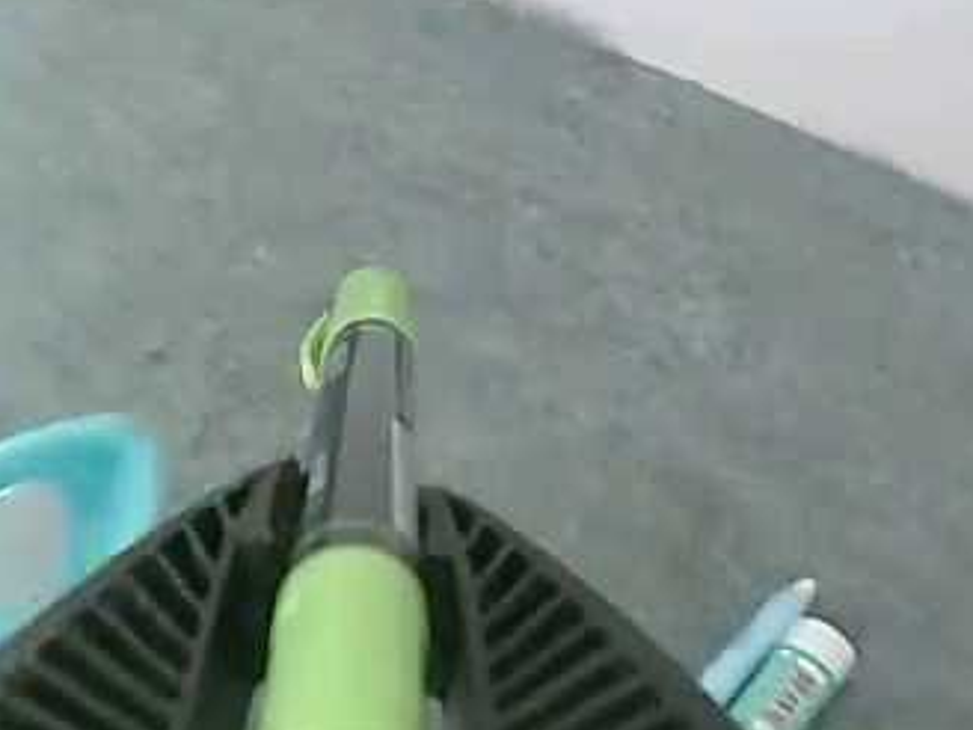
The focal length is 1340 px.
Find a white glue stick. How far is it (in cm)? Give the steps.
Location: (805, 672)
Endpoints: (764, 665), (821, 707)
Apparent span = sqrt((821 - 764)^2 + (707 - 665)^2) = 71 px
Real span: about 1.9 cm
Distance from the camera = focal length * real span / apparent span = 1340 * 1.9 / 71 = 35.9 cm
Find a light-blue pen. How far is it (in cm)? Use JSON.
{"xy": [784, 609], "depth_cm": 40.6}
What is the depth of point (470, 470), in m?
0.43
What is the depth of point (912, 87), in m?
0.53
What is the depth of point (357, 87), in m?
0.53
